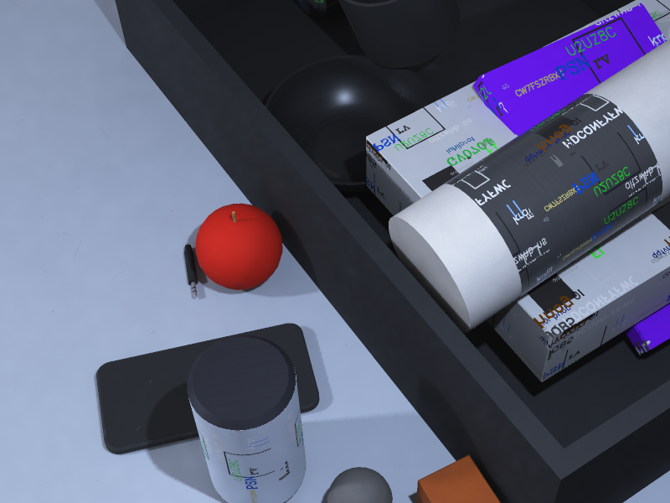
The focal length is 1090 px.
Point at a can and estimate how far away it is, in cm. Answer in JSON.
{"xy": [249, 419], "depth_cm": 63.8}
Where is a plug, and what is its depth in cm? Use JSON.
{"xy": [191, 268], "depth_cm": 85.1}
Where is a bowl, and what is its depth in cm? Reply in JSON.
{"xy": [345, 111], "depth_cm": 94.7}
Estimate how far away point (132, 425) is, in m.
0.77
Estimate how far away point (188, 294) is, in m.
0.84
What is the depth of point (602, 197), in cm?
67.8
